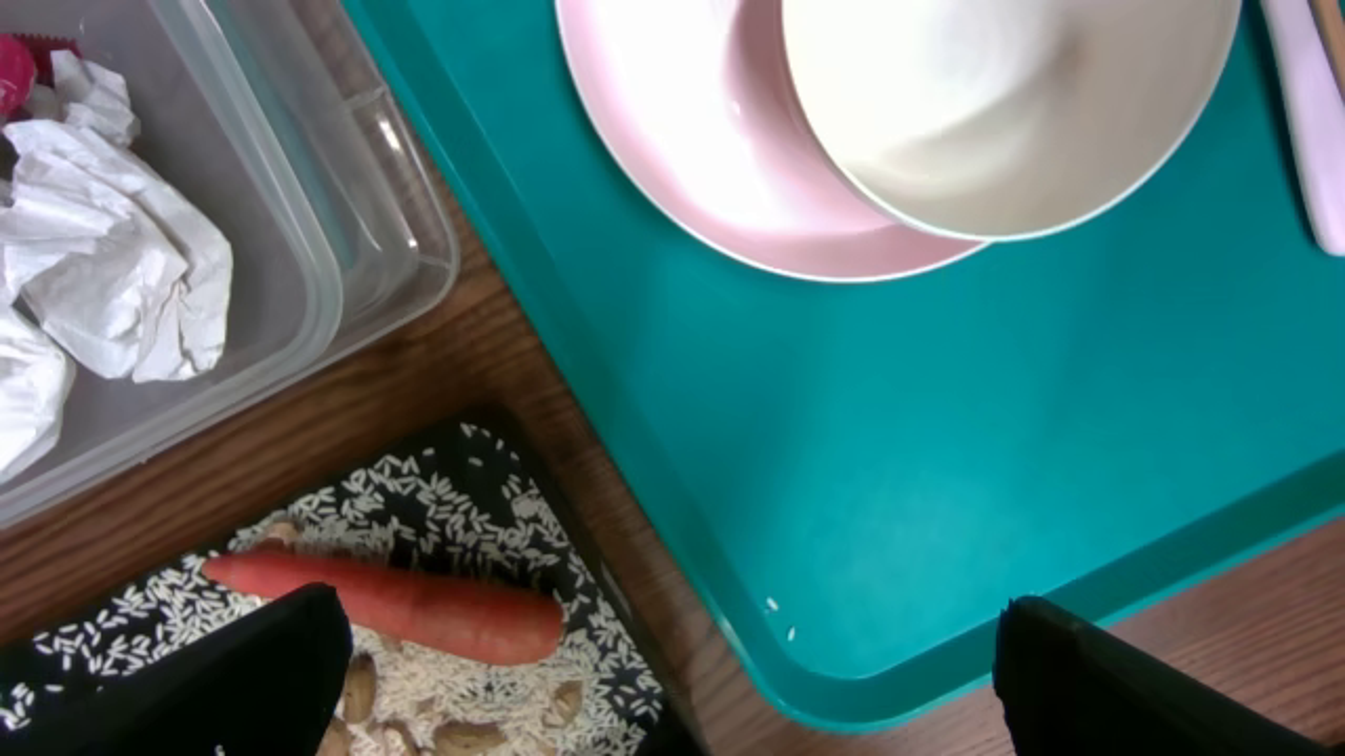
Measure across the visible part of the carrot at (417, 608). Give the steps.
True size ~ 13.0 cm
Edges: (204, 566), (559, 637)
Size in the image = sqrt((559 - 204)**2 + (637 - 566)**2) = 362 px
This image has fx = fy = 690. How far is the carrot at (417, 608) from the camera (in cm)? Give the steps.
Distance = focal length * true size / size in the image = 690 * 13.0 / 362 = 24.8 cm
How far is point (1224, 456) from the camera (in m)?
0.27
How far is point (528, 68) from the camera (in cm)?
22.5
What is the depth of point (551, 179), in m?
0.23
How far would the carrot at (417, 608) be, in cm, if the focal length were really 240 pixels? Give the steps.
Distance = focal length * true size / size in the image = 240 * 13.0 / 362 = 8.6 cm
